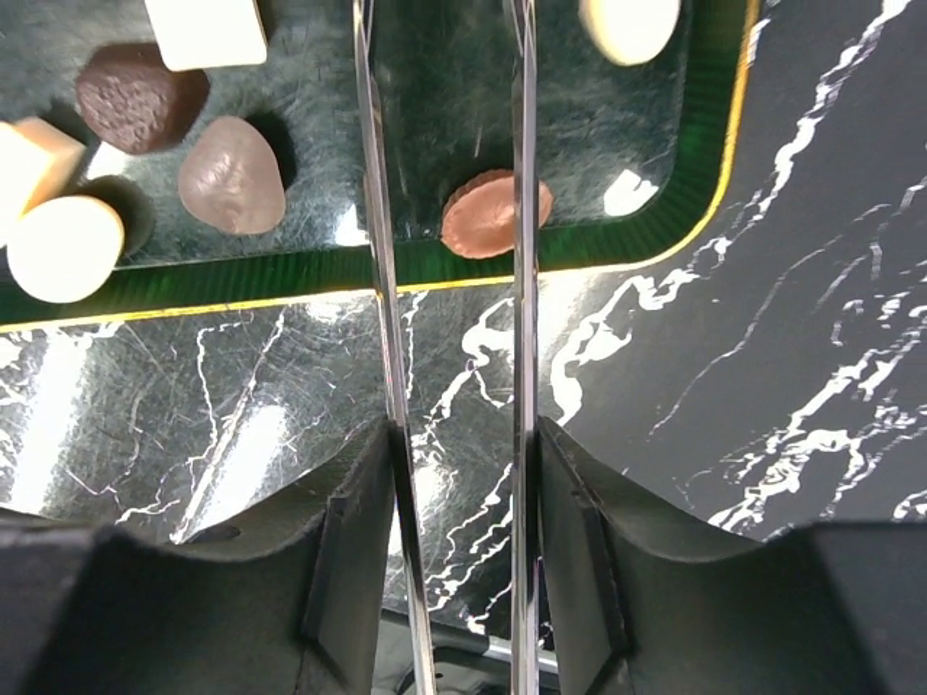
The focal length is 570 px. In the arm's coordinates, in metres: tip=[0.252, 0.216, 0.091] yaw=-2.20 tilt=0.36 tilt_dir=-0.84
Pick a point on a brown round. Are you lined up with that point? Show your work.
Brown round: pixel (478, 230)
Going straight down, the gripper lands at: (447, 298)
Gap right in the picture ≈ 0.010 m
Gap up in the picture ≈ 0.033 m
Picture right, in the arm's axes = (cos(yaw), sin(yaw)) = (cos(-2.20), sin(-2.20)) = (-0.589, -0.808)
Picture up, in the arm's axes = (-sin(yaw), cos(yaw)) = (0.808, -0.589)
Move = gap right × picture right + gap up × picture up = 0.010 × (-0.589, -0.808) + 0.033 × (0.808, -0.589) = (0.021, -0.028) m
Target = tip + move = (0.252, 0.216) + (0.021, -0.028) = (0.273, 0.188) m
Length of the move = √(0.021² + (-0.028)²) = 0.035 m
Lined up (within 0.02 m)? 0.035 ≥ 0.02, so no
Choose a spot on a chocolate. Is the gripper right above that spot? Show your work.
Chocolate: pixel (139, 107)
Going straight down, the gripper lands at: (447, 298)
Gap right in the picture ≈ -0.086 m
Gap up in the picture ≈ 0.074 m
Picture right, in the arm's axes = (cos(yaw), sin(yaw)) = (cos(-2.20), sin(-2.20)) = (-0.589, -0.808)
Picture up, in the arm's axes = (-sin(yaw), cos(yaw)) = (0.808, -0.589)
Move = gap right × picture right + gap up × picture up = -0.086 × (-0.589, -0.808) + 0.074 × (0.808, -0.589) = (0.110, 0.026) m
Target = tip + move = (0.252, 0.216) + (0.110, 0.026) = (0.362, 0.242) m
Length of the move = √(0.110² + 0.026²) = 0.113 m
Lined up (within 0.02 m)? 0.113 ≥ 0.02, so no
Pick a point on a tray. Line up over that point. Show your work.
Tray: pixel (635, 141)
Going straight down, the gripper lands at: (447, 298)
Gap right in the picture ≈ 0.065 m
Gap up in the picture ≈ 0.058 m
Picture right, in the arm's axes = (cos(yaw), sin(yaw)) = (cos(-2.20), sin(-2.20)) = (-0.589, -0.808)
Picture up, in the arm's axes = (-sin(yaw), cos(yaw)) = (0.808, -0.589)
Move = gap right × picture right + gap up × picture up = 0.065 × (-0.589, -0.808) + 0.058 × (0.808, -0.589) = (0.009, -0.087) m
Target = tip + move = (0.252, 0.216) + (0.009, -0.087) = (0.261, 0.129) m
Length of the move = √(0.009² + (-0.087)²) = 0.087 m
Lined up already (within 0.02 m)? 0.087 ≥ 0.02, so no
